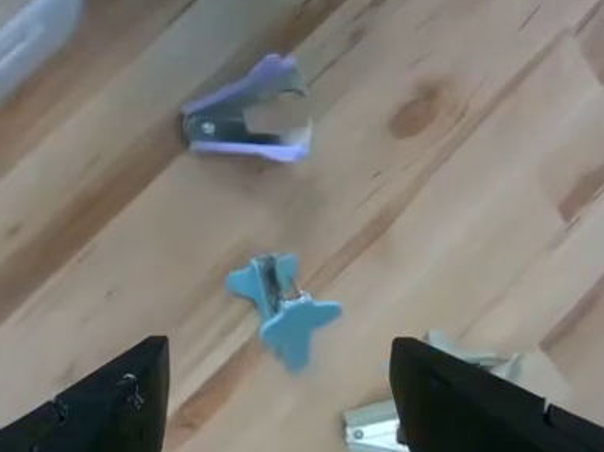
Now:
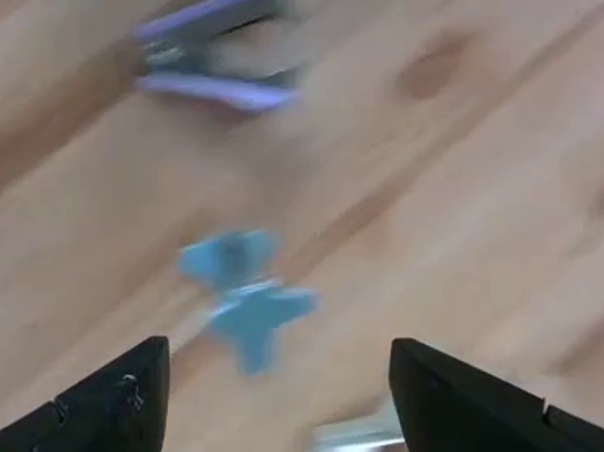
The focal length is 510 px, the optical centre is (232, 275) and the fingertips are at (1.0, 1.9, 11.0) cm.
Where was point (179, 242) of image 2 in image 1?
[227, 269]
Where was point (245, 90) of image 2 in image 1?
[268, 146]
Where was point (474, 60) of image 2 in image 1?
[447, 100]
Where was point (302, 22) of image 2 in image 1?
[307, 90]
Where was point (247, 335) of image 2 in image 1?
[292, 338]
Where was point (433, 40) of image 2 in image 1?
[413, 89]
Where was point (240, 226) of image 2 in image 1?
[274, 252]
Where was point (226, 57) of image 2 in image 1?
[252, 123]
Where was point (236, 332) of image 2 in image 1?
[282, 337]
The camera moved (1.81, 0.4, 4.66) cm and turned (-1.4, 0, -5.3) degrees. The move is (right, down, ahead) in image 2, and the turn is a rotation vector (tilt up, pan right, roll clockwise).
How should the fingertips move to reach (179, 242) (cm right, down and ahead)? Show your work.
Match in image 1: (227, 269)
Lens distortion: small
With the camera's turn undone = (227, 269) rotated by (1.4, 0, 5.3) degrees = (228, 256)
Parallax in x = 228 - 179 = 49 px
Pixels from centre = 228 - 232 = -4 px
Depth = (focal length * move right - pixels from centre * move ahead) / parallax = (510 * 1.81 - (-4) * 4.66) / 49 = (923.1 - (-18.64)) / 49 = 941.74 / 49 = 19.2 cm
Right of the camera = (x - centre x) * depth / focal length = (179 - 232) * 19.2 / 510 = -2.0 cm
Down from the camera = (y - centre y) * depth / focal length = (242 - 275) * 19.2 / 510 = -1.2 cm
Offset = (right, down, depth) - fingertips = (-2.0, -1.2, 19.2) - (1.0, 1.9, 11.0) = (-3.0, -3.1, 8.2) cm
Would the fingertips close on that exact spot? no
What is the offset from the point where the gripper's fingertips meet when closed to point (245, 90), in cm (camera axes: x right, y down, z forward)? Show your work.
Match in image 1: (268, 146)
Lens distortion: small
With the camera's turn undone = (268, 146) rotated by (1.4, 0, 5.3) degrees = (281, 137)
Parallax in y = 137 - 90 = 47 px
Pixels from centre = 137 - 275 = -138 px
Depth = (focal length * move down - pixels from centre * move ahead) / parallax = (510 * 0.4 - (-138) * 4.66) / 47 = (204 - (-643.08)) / 47 = 847.08 / 47 = 18.0 cm
Right of the camera = (x - centre x) * depth / focal length = (245 - 232) * 18.0 / 510 = 0.5 cm
Down from the camera = (y - centre y) * depth / focal length = (90 - 275) * 18.0 / 510 = -6.5 cm
Offset = (right, down, depth) - fingertips = (0.5, -6.5, 18.0) - (1.0, 1.9, 11.0) = (-0.5, -8.4, 7.0) cm
Would the fingertips close on that exact spot? no
